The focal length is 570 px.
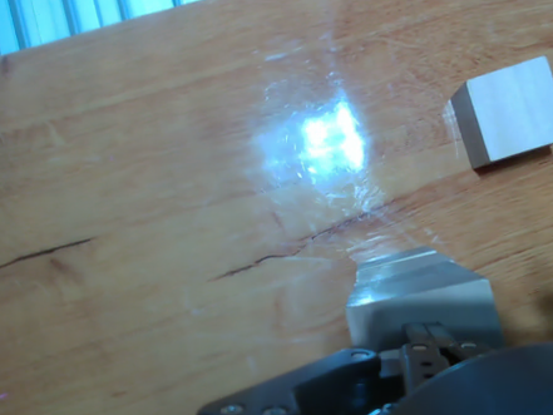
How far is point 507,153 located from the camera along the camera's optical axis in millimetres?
383

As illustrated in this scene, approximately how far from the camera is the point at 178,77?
0.476 metres

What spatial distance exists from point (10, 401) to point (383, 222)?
33.7cm

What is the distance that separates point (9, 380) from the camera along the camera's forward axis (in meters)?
0.487

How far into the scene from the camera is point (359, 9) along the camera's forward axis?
45.8 centimetres

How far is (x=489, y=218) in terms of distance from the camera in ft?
1.445

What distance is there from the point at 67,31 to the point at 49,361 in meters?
0.272

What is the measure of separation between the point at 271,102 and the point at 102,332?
233 millimetres

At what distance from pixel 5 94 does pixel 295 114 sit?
0.241m

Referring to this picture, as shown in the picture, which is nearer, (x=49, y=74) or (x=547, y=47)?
(x=547, y=47)

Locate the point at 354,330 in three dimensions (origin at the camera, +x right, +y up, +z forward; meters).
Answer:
(0.031, -0.049, 0.223)

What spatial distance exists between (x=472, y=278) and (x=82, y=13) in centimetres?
40.7

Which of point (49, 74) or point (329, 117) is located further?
point (49, 74)

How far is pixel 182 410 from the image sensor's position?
1.540ft

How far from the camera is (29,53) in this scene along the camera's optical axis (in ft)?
1.615

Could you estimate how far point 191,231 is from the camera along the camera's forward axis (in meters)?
0.472

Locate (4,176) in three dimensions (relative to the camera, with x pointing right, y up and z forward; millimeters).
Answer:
(-223, 26, 492)

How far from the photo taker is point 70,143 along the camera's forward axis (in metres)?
0.486

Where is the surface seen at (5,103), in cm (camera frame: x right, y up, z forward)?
(-22.3, 8.6, 49.4)

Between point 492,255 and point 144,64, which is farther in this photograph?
point 144,64

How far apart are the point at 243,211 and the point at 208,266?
0.053 meters
